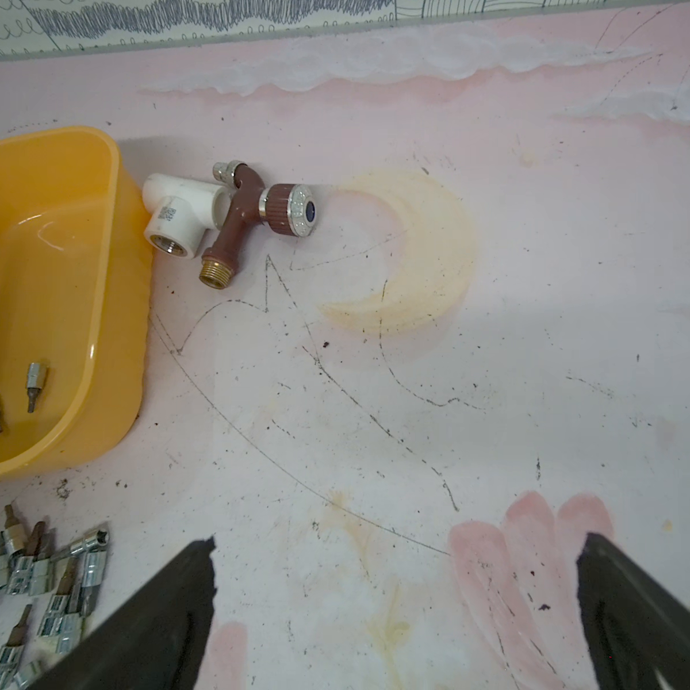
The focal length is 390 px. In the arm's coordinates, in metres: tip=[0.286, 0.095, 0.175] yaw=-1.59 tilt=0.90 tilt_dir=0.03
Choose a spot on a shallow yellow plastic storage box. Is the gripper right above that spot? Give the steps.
Shallow yellow plastic storage box: pixel (11, 279)
Where the gripper would land: (409, 542)
Gap right in the image ≈ -0.337 m
Gap up in the image ≈ 0.185 m
Image right, in the arm's axes = (cos(yaw), sin(yaw)) = (cos(-1.59), sin(-1.59)) = (-0.019, -1.000)
Image up, in the arm's axes = (-sin(yaw), cos(yaw)) = (1.000, -0.019)
Move = gap right * image right + gap up * image up = -0.337 * (-0.019, -1.000) + 0.185 * (1.000, -0.019) = (0.191, 0.333) m
New position = tip + move = (0.286, 0.095) + (0.191, 0.333) = (0.477, 0.428) m
Length of the move = sqrt(0.191^2 + 0.333^2) = 0.384 m
Lined up (within 0.02 m)? 0.384 >= 0.02, so no
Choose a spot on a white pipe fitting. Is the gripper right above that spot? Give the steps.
White pipe fitting: pixel (187, 204)
Where the gripper would land: (409, 542)
Gap right in the image ≈ -0.171 m
Gap up in the image ≈ 0.224 m
Image right, in the arm's axes = (cos(yaw), sin(yaw)) = (cos(-1.59), sin(-1.59)) = (-0.019, -1.000)
Image up, in the arm's axes = (-sin(yaw), cos(yaw)) = (1.000, -0.019)
Move = gap right * image right + gap up * image up = -0.171 * (-0.019, -1.000) + 0.224 * (1.000, -0.019) = (0.227, 0.167) m
New position = tip + move = (0.286, 0.095) + (0.227, 0.167) = (0.513, 0.262) m
Length of the move = sqrt(0.227^2 + 0.167^2) = 0.282 m
Lined up (within 0.02 m)? 0.282 >= 0.02, so no
